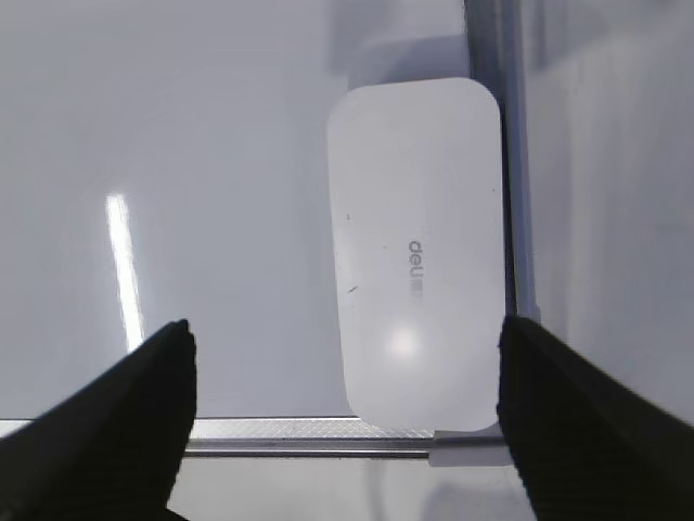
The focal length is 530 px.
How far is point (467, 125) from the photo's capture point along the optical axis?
0.194 meters

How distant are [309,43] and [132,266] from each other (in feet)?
0.429

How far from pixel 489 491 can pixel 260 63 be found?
21.5cm

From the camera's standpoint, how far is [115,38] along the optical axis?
0.236 meters

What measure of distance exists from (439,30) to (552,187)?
3.01 inches

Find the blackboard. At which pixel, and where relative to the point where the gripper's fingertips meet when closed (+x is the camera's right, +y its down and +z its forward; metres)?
(164, 163), offset (-0.083, -0.060, 0.120)

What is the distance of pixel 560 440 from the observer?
92 millimetres

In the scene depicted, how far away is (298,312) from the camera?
0.243 m

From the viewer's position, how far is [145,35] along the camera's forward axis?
0.233 m

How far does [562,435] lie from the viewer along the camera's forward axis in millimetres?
91

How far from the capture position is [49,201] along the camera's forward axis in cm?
25.4

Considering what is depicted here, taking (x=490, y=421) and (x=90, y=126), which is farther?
(x=90, y=126)

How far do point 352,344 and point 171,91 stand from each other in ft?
0.444

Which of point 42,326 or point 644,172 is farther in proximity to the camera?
point 42,326

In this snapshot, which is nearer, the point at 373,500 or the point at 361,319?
the point at 361,319

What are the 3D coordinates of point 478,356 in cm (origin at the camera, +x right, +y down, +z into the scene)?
(4.8, 4.3, 19.9)

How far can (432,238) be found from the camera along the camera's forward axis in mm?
197

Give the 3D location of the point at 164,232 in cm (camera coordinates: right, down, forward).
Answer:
(-8.6, -0.4, 24.7)
